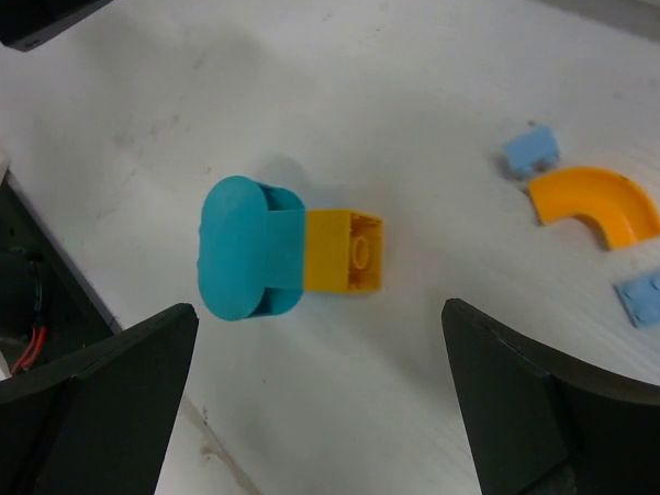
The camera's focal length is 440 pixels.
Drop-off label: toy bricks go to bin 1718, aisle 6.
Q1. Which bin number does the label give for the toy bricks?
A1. Bin 1718

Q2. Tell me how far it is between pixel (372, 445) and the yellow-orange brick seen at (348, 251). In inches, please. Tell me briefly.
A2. Looks like 3.4 inches.

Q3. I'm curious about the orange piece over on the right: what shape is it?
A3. It is curved, like a bent channel or arch.

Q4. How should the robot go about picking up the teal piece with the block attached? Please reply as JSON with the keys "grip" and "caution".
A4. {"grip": "close the jaws gently on opposite sides of the joined pieces", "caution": "avoid twisting, as the two pieces might come apart"}

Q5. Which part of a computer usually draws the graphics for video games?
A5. The graphics card (GPU)

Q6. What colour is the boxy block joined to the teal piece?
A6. The block joined to the teal piece is yellow.

